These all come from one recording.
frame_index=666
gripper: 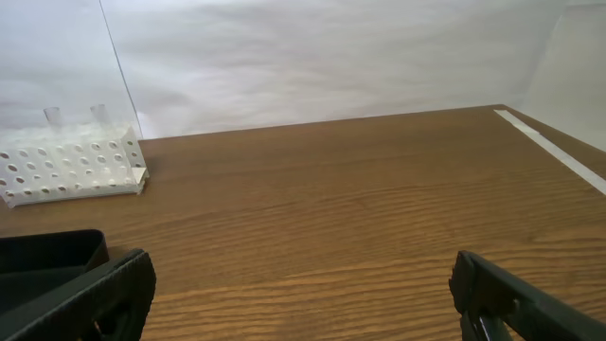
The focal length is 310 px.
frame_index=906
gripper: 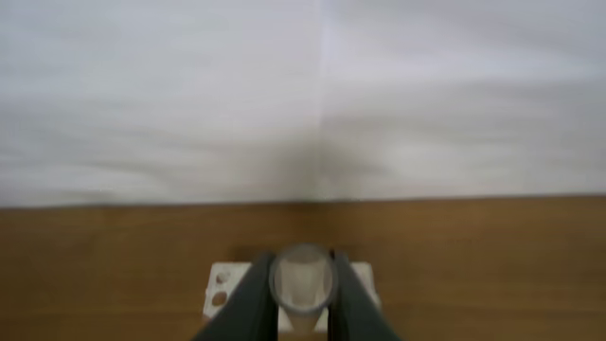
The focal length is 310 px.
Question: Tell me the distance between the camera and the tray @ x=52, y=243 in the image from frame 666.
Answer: Maybe 314mm.

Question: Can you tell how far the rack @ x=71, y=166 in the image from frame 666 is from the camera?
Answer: I'd estimate 417mm.

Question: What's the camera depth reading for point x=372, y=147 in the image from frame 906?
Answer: Depth: 409mm.

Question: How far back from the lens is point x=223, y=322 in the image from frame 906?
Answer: I'd estimate 66mm.

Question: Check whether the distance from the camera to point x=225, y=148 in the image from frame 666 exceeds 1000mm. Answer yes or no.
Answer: No

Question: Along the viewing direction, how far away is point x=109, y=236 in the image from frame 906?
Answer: 477mm, roughly.

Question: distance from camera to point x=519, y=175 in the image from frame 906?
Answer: Somewhere near 453mm.

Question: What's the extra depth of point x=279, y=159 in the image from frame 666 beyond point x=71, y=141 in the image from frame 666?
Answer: Around 114mm, I think.

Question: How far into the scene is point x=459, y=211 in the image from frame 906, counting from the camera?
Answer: Maybe 472mm.

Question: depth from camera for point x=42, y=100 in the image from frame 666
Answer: 539mm, roughly.

